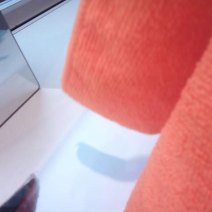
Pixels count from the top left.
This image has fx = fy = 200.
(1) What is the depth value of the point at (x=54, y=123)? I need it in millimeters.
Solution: roughly 290 millimeters
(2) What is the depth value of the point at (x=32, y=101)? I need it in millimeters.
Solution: roughly 325 millimeters
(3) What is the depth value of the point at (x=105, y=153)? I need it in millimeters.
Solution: roughly 250 millimeters
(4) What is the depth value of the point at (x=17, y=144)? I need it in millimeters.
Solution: roughly 271 millimeters
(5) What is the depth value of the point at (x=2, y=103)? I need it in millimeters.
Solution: roughly 287 millimeters
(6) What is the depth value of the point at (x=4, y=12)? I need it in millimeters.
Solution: roughly 575 millimeters
